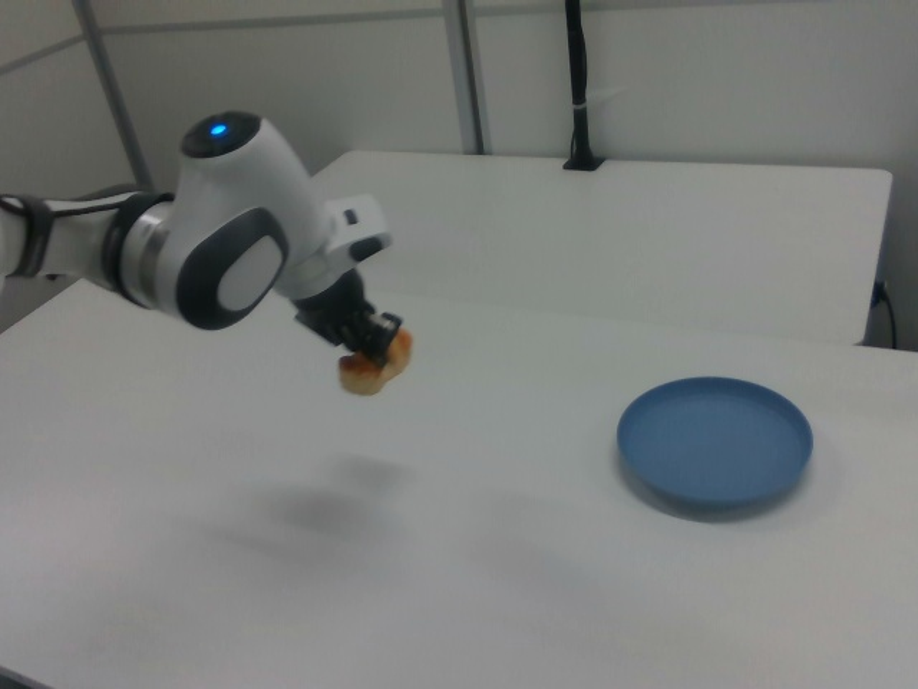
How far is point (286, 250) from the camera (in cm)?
75.5
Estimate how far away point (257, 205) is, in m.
0.73
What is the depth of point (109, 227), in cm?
74.1
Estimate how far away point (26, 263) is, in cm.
68.8
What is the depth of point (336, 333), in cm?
93.5
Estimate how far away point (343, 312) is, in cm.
87.1
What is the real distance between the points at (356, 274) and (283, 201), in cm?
14.8
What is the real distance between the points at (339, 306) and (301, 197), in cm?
13.8
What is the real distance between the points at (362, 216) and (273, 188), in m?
0.12
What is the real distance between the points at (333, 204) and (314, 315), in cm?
11.1
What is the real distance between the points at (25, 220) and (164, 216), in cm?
10.5
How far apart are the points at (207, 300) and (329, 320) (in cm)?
18.3
